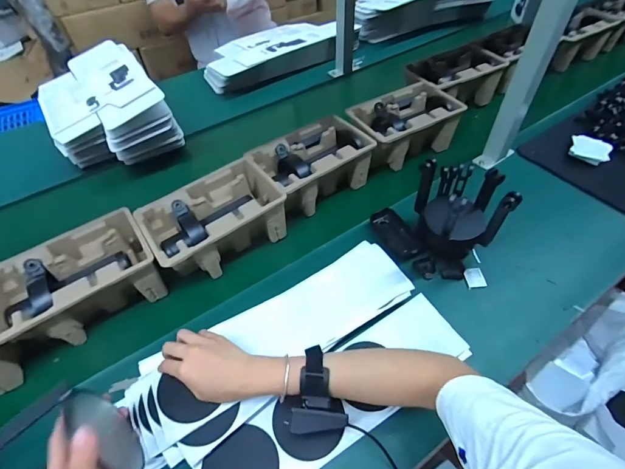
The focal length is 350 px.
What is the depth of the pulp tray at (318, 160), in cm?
70.9
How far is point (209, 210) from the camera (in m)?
0.576
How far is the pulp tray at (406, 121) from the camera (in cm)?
78.6
